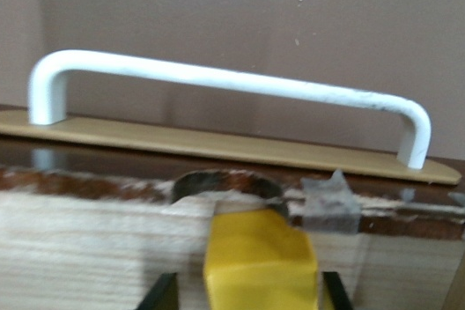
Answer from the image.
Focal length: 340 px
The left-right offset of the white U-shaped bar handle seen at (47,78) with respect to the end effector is 7.2 cm to the left.
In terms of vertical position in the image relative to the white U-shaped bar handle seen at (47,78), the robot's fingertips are further down.
